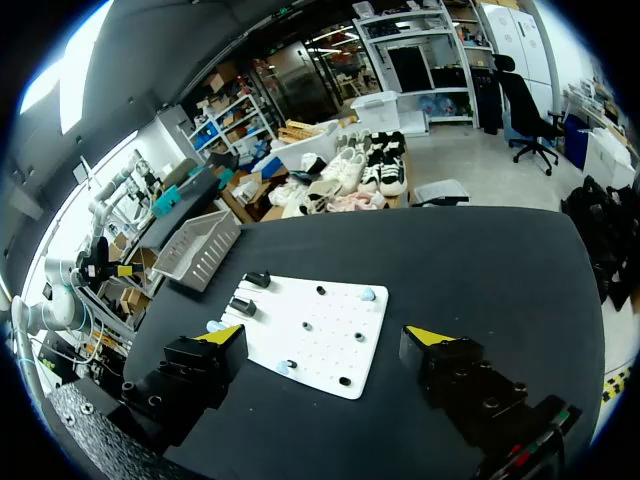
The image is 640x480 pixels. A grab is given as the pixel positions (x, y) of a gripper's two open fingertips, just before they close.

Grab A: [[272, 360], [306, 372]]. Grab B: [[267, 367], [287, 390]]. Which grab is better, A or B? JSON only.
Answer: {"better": "A", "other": "misses"}

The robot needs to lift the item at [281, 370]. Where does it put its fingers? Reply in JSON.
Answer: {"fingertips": [[278, 359], [295, 377]]}

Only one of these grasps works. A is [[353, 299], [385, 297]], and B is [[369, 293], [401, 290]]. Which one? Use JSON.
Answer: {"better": "A", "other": "finger_hits_object"}

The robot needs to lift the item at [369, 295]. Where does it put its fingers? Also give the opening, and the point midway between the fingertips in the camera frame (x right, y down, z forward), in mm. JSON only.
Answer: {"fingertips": [[354, 300], [383, 294]], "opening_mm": 41, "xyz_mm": [61, 64, 281]}

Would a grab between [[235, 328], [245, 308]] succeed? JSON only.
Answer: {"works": false, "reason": "finger_hits_object"}

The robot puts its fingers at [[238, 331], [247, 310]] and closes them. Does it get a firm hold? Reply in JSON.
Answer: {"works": false, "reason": "finger_hits_object"}

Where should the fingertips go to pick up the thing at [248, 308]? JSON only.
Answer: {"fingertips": [[239, 326], [257, 294]]}

